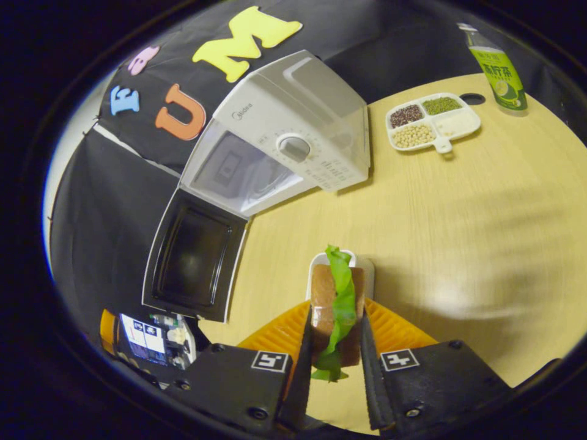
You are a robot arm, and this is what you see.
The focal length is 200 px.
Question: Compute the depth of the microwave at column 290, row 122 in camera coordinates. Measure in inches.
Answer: 8.0 in

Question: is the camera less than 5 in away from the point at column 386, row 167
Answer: no

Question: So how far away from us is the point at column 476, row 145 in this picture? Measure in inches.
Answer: 6.0 in

